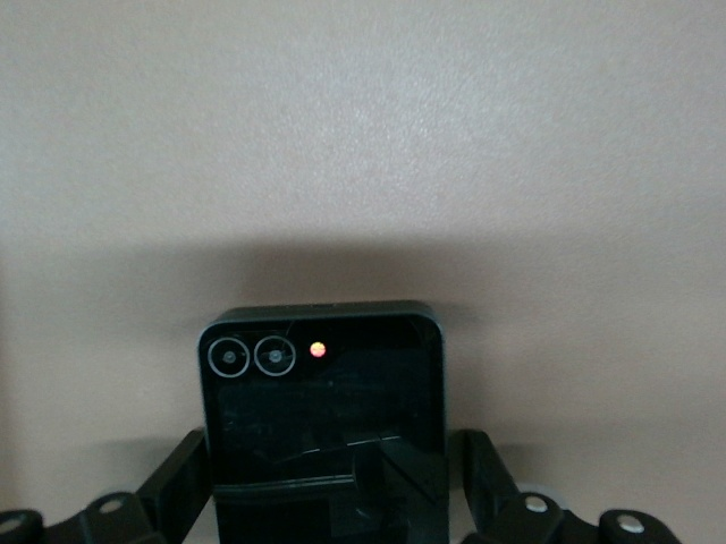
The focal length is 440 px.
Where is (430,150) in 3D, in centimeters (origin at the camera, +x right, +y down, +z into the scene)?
(1.9, -3.7, 12.9)

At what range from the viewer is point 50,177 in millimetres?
131

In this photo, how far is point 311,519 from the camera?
0.130 m

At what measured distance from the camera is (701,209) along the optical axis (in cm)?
13.1

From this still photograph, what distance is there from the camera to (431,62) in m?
0.125

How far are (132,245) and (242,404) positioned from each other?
0.060 meters

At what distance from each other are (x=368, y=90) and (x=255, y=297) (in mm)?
70

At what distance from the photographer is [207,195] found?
132 mm

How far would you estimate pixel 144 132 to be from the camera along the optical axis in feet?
0.423

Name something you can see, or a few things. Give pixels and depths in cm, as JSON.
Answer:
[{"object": "small squarish black phone", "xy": [323, 424], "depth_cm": 12.6}]

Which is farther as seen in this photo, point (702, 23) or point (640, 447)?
point (640, 447)

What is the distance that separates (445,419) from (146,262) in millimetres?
102

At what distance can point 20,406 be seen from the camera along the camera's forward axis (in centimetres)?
14.4

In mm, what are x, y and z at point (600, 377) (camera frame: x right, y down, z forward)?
(75, 32, 139)

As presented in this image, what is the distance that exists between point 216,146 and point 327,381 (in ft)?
0.249

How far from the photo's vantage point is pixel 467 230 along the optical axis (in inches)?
5.21
